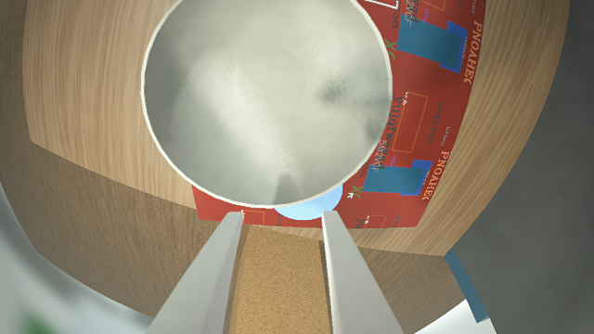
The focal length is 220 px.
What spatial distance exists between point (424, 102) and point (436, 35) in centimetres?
7.8

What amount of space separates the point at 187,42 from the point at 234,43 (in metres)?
0.046

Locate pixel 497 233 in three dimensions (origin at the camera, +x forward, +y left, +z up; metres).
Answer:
(0.328, -0.424, -0.141)

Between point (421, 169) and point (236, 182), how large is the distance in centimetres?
22.9

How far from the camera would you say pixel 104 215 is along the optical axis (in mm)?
1541

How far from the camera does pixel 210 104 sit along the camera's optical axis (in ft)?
0.651

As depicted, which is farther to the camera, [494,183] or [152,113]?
[494,183]

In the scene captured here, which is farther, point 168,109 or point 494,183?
point 494,183

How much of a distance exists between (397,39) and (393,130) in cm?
10.1

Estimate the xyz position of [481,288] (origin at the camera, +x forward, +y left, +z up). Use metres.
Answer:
(0.314, -0.393, -0.259)

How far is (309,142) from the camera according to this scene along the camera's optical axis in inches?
8.40

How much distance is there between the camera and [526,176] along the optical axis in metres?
0.285

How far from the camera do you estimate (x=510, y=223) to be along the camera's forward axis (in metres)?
0.302

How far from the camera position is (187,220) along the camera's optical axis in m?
1.546

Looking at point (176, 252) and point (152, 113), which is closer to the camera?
point (152, 113)

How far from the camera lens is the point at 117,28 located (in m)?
0.158

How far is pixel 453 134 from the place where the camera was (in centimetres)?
23.9

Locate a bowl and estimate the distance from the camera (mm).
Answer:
[266,96], 209 mm
